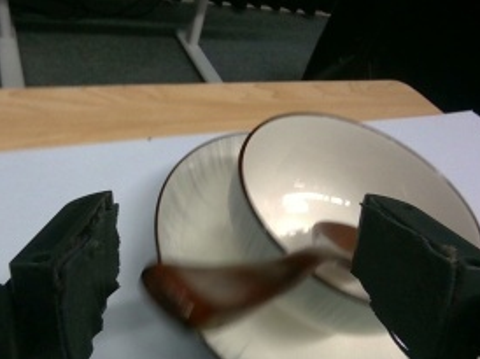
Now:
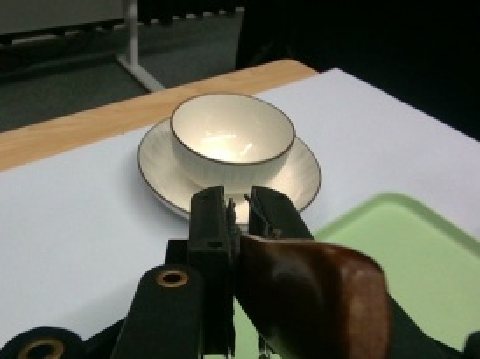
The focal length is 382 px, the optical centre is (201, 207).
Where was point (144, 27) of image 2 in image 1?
[214, 7]
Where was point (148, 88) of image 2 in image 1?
[202, 75]
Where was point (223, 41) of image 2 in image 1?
[294, 42]
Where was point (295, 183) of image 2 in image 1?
hidden
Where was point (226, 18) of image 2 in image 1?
[303, 19]
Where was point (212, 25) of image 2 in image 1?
[286, 23]
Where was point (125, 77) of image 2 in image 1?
[179, 56]
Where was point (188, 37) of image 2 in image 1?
[257, 29]
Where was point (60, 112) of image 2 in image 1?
[100, 77]
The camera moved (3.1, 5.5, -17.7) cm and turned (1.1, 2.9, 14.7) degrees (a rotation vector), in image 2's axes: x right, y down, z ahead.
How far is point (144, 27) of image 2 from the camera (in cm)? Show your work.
Match in image 1: (214, 7)
Lens distortion: small
With the camera's turn undone = (214, 7) rotated by (-1.1, -2.9, -14.7) degrees = (145, 21)
Parallax in y = 21 - 27 = -6 px, too small to triangulate
Estimated depth ~ 233.4 cm
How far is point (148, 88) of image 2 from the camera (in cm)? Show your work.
Match in image 1: (202, 75)
Lens distortion: small
With the camera's turn undone = (202, 75) rotated by (-1.1, -2.9, -14.7) degrees = (150, 89)
Parallax in x = 150 - 148 = 2 px, too small to triangulate
Estimated depth ~ 174.7 cm
